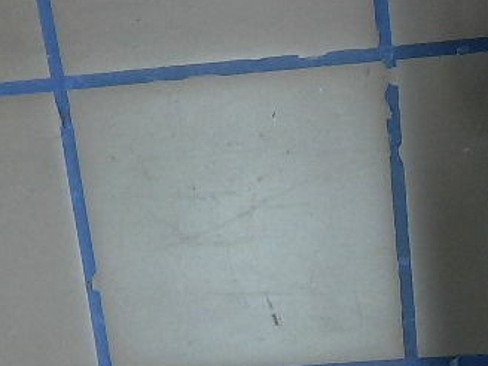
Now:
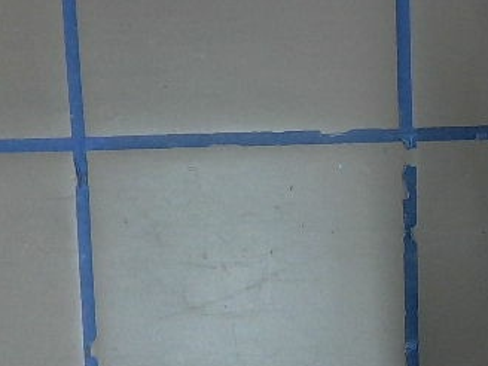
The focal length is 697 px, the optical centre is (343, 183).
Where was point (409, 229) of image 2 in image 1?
[394, 149]
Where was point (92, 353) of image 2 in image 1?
[94, 286]
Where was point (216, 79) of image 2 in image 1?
[189, 8]
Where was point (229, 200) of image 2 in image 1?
[213, 130]
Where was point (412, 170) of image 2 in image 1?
[394, 89]
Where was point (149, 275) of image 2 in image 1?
[141, 210]
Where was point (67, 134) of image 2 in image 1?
[46, 75]
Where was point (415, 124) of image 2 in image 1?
[394, 42]
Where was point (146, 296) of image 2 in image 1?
[141, 230]
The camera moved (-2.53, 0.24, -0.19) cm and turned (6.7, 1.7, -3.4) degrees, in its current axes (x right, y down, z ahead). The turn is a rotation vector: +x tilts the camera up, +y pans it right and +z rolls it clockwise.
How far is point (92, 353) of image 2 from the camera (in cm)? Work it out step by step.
In image 1: (94, 286)
Lens distortion: small
With the camera's turn undone = (94, 286) rotated by (-6.7, -1.7, 3.4) degrees = (56, 356)
Shift in x = 56 - 92 = -36 px
Pixels from centre = 56 - 343 = -287 px
Depth = (focal length · move right - pixels from centre · move ahead) / shift = (697 · (-2.53) - (-287) · (-0.19)) / (-36) = (-1763.41 - 54.53) / (-36) = -1817.94 / (-36) = 50.5 cm
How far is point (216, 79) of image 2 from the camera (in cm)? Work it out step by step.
In image 1: (189, 8)
Lens distortion: small
With the camera's turn undone = (189, 8) rotated by (-6.7, -1.7, 3.4) degrees = (179, 82)
Shift in x = 179 - 216 = -37 px
Pixels from centre = 179 - 343 = -164 px
Depth = (focal length · move right - pixels from centre · move ahead) / shift = (697 · (-2.53) - (-164) · (-0.19)) / (-37) = (-1763.41 - 31.16) / (-37) = -1794.57 / (-37) = 48.5 cm
